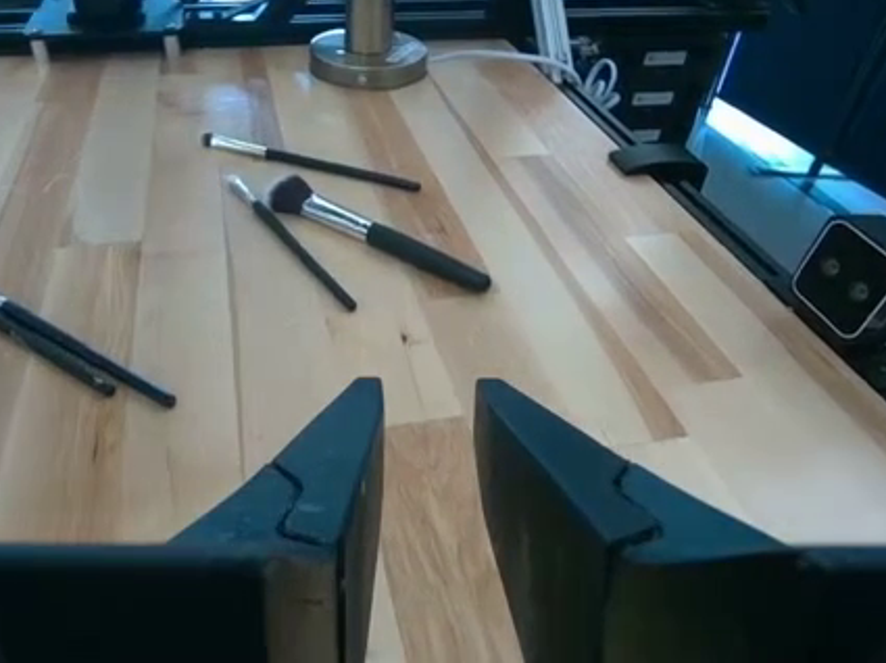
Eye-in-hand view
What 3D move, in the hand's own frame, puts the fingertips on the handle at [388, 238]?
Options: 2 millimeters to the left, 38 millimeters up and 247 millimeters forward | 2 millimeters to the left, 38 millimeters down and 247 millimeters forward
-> 2 millimeters to the left, 38 millimeters down and 247 millimeters forward
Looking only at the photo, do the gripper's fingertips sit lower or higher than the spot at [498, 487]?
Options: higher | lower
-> higher
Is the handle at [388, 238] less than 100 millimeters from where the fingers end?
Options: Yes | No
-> No
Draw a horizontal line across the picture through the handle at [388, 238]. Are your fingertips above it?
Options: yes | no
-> no
